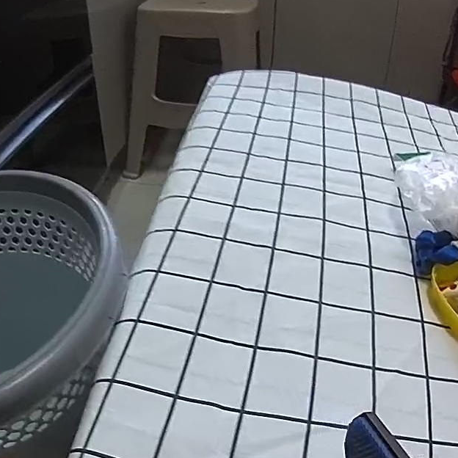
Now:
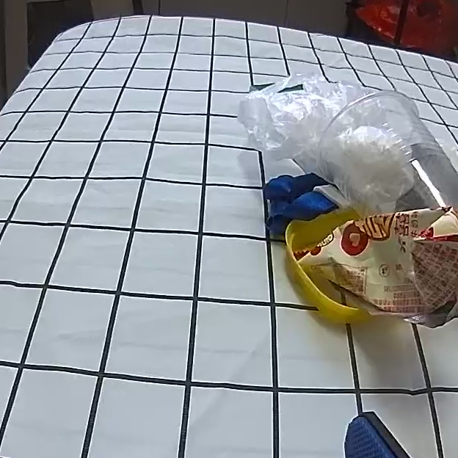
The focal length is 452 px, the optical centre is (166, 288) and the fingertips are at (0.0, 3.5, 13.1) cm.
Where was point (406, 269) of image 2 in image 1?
out of view
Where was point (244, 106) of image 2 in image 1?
[399, 174]
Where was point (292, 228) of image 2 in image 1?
[435, 270]
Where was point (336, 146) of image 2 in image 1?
out of view
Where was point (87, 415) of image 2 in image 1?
[309, 383]
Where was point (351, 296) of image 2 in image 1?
out of view
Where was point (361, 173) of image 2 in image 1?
out of view
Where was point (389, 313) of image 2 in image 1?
out of view
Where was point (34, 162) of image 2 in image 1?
[233, 193]
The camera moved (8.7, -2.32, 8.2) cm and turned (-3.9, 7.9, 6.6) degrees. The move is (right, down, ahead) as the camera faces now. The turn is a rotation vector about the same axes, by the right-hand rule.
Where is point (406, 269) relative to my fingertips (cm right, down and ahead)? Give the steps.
Match in image 1: out of view, so can't triangulate
Depth by eye ≈ 16.9 cm
Right of the camera ≈ 10.0 cm
Down from the camera ≈ -0.8 cm
From the fingertips = (right, down, depth) − fingertips = (10.0, -0.8, 16.9) − (0.0, 3.5, 13.1) = (10.0, -4.3, 3.8) cm
Would the fingertips close on that exact spot? no
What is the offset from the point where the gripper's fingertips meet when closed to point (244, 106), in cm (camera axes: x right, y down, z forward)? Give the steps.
Match in image 1: (399, 174)
Lens distortion: too large to triangulate
Depth by eye ≈ 26.8 cm
Right of the camera ≈ 5.0 cm
Down from the camera ≈ -11.5 cm
From the fingertips = (right, down, depth) − fingertips = (5.0, -11.5, 26.8) − (0.0, 3.5, 13.1) = (5.0, -15.0, 13.7) cm
Would the fingertips close on that exact spot? no
